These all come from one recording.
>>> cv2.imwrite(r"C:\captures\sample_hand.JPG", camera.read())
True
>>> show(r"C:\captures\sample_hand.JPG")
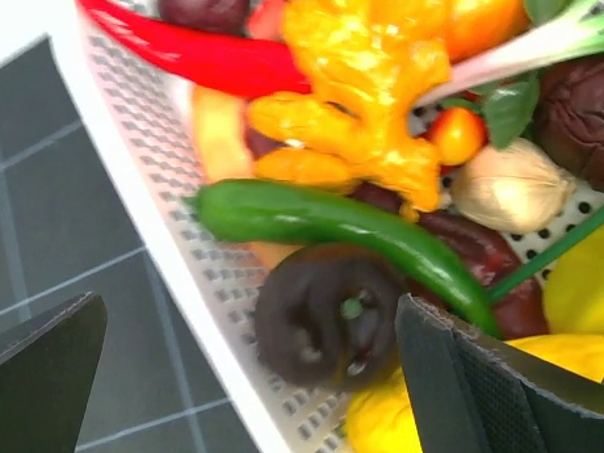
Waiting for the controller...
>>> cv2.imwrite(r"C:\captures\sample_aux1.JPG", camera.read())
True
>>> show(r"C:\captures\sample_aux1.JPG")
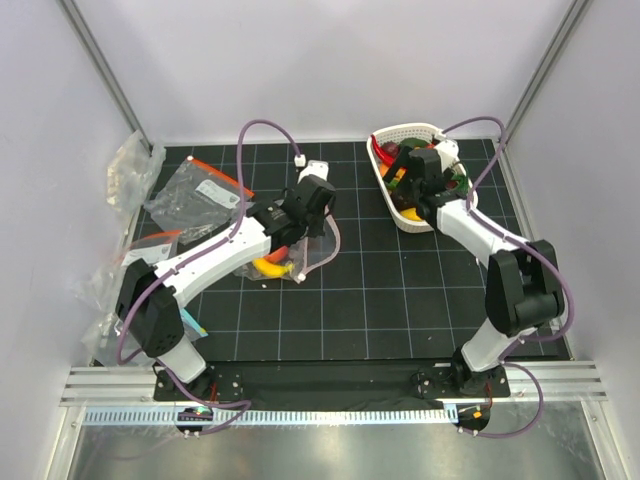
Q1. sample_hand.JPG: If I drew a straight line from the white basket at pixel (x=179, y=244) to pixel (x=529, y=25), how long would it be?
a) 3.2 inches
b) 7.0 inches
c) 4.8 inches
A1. b) 7.0 inches

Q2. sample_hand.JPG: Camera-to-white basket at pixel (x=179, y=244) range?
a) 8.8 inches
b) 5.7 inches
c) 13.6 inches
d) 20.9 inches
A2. a) 8.8 inches

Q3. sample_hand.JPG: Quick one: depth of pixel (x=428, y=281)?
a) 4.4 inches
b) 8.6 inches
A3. b) 8.6 inches

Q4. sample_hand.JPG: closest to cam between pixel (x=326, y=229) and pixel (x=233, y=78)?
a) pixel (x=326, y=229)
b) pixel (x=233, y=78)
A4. a) pixel (x=326, y=229)

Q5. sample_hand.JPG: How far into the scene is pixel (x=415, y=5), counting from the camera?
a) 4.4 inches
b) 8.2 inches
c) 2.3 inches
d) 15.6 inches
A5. b) 8.2 inches

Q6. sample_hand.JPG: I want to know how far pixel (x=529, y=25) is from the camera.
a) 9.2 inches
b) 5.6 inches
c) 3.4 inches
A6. a) 9.2 inches

